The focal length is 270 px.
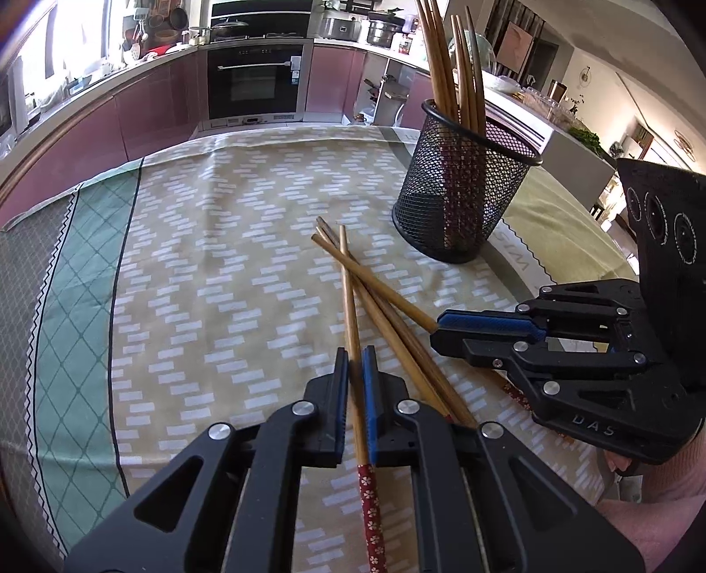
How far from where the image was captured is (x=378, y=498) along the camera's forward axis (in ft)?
0.301

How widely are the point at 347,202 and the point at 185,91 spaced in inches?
79.66

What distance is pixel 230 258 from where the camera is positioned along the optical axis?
0.159 metres

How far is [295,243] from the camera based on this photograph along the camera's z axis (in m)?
0.176

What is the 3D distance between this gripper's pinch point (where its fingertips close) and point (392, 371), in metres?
0.023

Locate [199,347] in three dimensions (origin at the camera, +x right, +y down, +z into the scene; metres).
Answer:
(-0.081, 0.032, 0.122)

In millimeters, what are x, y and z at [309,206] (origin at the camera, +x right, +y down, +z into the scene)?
(-35, -60, 201)

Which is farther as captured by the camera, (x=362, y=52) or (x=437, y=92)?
(x=362, y=52)

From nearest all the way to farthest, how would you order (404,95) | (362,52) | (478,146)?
(478,146), (404,95), (362,52)

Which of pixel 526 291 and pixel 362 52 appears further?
pixel 362 52

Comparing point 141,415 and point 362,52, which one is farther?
point 362,52

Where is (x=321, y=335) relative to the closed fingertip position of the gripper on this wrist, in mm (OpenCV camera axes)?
(-17, -8, 10)

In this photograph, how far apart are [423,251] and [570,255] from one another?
0.689 feet

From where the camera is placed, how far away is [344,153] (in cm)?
25.7

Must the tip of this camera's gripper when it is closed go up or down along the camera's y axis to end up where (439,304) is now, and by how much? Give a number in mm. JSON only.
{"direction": "up", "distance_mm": 23}

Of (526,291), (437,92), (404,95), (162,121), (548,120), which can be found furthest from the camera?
(404,95)

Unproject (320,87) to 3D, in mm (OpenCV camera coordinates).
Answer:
(-286, -1643, 1808)

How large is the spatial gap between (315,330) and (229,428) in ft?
0.264

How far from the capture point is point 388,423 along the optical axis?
0.076 m

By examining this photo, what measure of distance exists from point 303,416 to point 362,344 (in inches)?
2.77

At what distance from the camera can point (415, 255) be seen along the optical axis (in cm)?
19.0

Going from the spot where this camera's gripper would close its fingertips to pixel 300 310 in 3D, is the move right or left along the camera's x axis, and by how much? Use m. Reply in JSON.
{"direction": "left", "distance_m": 0.029}

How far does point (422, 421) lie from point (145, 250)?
19.4 cm

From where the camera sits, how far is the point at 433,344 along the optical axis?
0.459 ft

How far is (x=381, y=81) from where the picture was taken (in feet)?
4.516

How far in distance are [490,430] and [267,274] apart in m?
0.140

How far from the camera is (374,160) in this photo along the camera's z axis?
26.2cm
